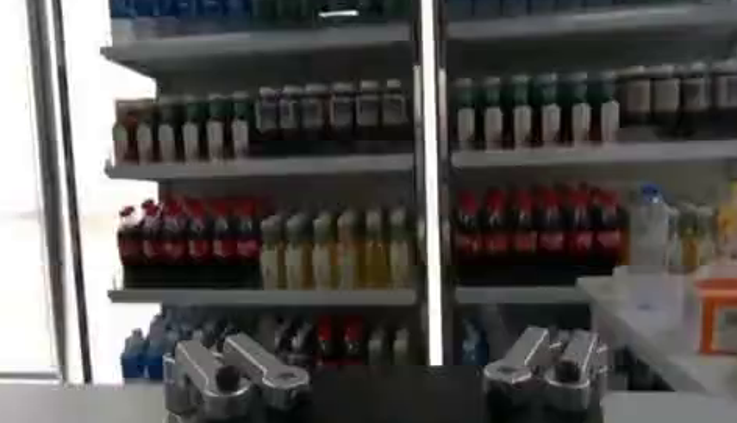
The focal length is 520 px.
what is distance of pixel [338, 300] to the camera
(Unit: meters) Around 1.39 m.
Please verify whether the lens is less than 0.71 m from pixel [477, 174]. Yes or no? No.
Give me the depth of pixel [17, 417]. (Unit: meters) Around 0.61 m.
